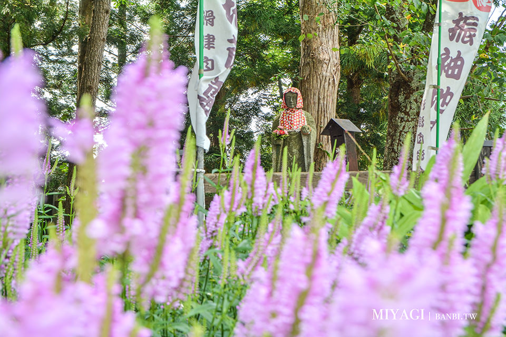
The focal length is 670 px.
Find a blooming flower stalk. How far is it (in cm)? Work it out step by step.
Pixel: (331, 186)
Edges: (323, 214), (342, 151)
Apparent size = √((342 - 323)² + (214 - 151)²) = 66 px
Physical size ≈ 18.8 cm
Distance from the camera = focal length × physical size / apparent size = 670 × 18.8 / 66 = 190.8 cm
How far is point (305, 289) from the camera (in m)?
1.187
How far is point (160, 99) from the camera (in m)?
1.248
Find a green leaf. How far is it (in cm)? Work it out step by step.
Pixel: (474, 147)
Edges: (464, 181), (487, 112)
Apparent size = √((487 - 464)² + (181 - 112)²) = 73 px
Physical size ≈ 27.3 cm
Distance from the camera = focal length × physical size / apparent size = 670 × 27.3 / 73 = 250.6 cm
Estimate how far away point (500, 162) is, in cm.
206.3
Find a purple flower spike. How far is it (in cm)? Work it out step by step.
Pixel: (444, 205)
Edges: (441, 255), (453, 137)
Apparent size = √((453 - 441)² + (255 - 137)²) = 119 px
Physical size ≈ 22.9 cm
Distance from the camera = focal length × physical size / apparent size = 670 × 22.9 / 119 = 128.9 cm
